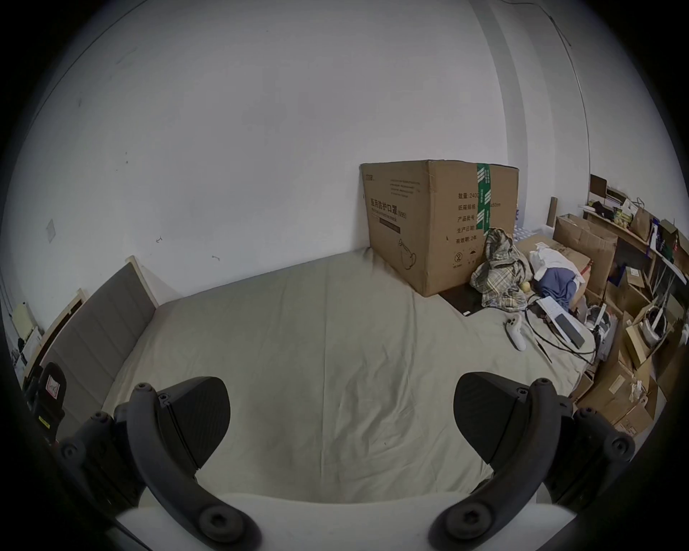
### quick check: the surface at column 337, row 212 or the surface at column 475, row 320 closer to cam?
surface at column 475, row 320

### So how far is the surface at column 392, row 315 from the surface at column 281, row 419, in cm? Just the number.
47.9

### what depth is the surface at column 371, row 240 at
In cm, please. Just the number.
119.3

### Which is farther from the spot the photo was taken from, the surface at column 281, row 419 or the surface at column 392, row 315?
surface at column 392, row 315

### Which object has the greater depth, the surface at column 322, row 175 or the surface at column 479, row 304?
surface at column 322, row 175

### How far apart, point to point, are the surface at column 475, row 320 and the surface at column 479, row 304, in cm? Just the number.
9.9

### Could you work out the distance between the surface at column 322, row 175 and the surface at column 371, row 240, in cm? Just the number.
47.1

